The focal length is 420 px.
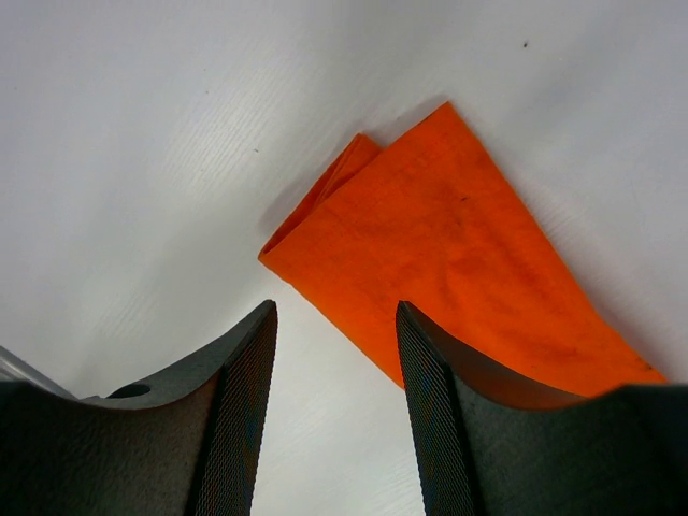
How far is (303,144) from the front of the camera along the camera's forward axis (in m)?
0.240

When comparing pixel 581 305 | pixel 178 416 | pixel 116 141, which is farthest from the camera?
pixel 116 141

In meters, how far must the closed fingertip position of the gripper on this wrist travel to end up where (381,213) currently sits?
0.101

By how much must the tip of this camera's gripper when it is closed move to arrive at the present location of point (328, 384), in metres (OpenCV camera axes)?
(-0.009, 0.074, 0.164)

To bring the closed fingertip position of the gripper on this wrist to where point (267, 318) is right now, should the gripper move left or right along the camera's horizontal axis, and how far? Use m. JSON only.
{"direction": "left", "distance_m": 0.020}

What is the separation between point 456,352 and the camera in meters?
0.100

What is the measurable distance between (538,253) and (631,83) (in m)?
0.093

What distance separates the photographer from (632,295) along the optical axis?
0.245 m

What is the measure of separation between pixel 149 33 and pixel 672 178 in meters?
0.288

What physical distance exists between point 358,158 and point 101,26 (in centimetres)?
16.0

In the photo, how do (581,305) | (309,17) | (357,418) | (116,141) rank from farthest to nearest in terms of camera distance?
(357,418) → (116,141) → (581,305) → (309,17)

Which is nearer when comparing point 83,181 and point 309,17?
point 309,17

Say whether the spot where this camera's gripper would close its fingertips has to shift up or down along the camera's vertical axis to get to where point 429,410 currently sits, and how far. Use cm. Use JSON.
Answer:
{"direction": "down", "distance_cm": 1.7}

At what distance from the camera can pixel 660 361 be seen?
0.261m

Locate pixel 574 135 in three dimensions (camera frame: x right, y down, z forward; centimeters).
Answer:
(11.8, -6.4, 21.5)

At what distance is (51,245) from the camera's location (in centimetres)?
30.3

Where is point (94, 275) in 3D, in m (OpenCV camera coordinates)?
(-0.184, 0.011, 0.308)

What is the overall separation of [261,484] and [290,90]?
33.4 centimetres

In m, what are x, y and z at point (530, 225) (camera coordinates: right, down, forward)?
(0.101, -0.019, 0.229)

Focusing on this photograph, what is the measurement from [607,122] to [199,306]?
0.274 m

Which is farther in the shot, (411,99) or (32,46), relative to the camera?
(32,46)

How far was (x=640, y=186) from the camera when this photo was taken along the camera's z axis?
0.220m

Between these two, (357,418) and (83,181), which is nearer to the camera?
(83,181)

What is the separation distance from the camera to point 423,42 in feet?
0.683

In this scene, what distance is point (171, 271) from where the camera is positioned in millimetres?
293

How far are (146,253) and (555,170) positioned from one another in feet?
0.859

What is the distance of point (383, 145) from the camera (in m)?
0.233
